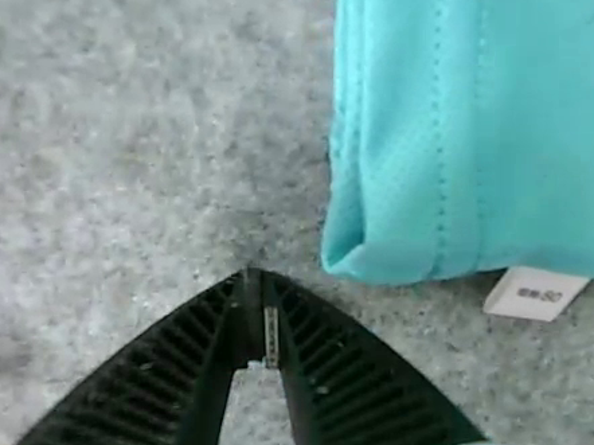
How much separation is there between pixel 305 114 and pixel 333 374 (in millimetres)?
45

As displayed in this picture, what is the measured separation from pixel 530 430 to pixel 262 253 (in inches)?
2.91

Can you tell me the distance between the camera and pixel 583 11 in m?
0.102

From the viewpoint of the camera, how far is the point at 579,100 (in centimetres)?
10.6

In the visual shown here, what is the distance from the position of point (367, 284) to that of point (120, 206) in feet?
0.169

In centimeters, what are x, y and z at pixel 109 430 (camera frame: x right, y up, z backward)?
(-2.6, -2.9, -8.7)

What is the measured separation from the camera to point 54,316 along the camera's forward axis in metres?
0.128

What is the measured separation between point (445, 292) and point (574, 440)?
5.0cm

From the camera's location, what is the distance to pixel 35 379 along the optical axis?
0.134 m

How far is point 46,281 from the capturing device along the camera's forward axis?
124 mm

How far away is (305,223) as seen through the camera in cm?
12.0

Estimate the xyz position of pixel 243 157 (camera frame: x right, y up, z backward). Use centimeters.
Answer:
(-1.0, 1.2, -11.4)

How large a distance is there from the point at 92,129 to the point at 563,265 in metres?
0.090

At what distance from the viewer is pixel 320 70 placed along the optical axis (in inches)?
4.21

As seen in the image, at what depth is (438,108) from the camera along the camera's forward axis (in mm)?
102

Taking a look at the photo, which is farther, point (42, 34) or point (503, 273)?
point (503, 273)

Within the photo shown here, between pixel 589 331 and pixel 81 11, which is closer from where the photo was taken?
pixel 81 11

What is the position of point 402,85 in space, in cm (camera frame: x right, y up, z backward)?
(1.8, 2.3, -10.2)

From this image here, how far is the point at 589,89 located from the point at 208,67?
6.6cm

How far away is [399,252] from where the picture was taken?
0.107 metres
